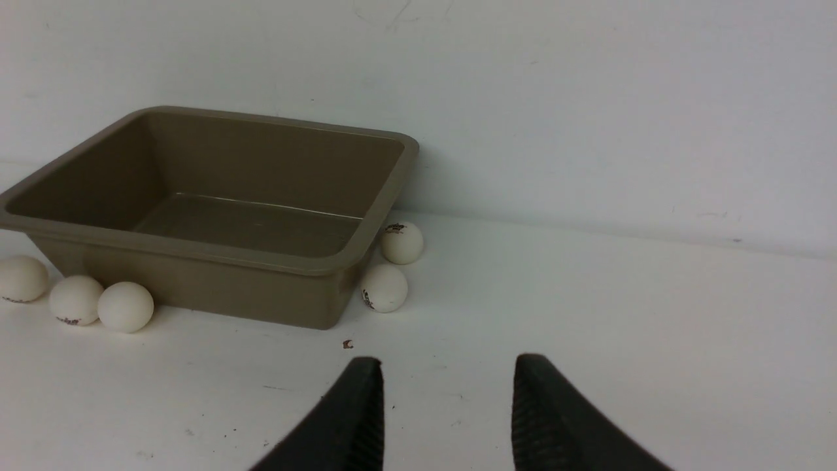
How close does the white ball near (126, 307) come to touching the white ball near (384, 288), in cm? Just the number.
17

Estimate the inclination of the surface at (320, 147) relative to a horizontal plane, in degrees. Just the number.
90

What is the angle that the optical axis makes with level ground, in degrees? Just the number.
34

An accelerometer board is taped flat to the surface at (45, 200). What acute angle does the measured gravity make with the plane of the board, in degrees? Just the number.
6

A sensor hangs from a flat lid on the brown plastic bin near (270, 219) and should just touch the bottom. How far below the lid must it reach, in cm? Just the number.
10

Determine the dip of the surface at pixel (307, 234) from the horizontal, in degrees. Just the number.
1

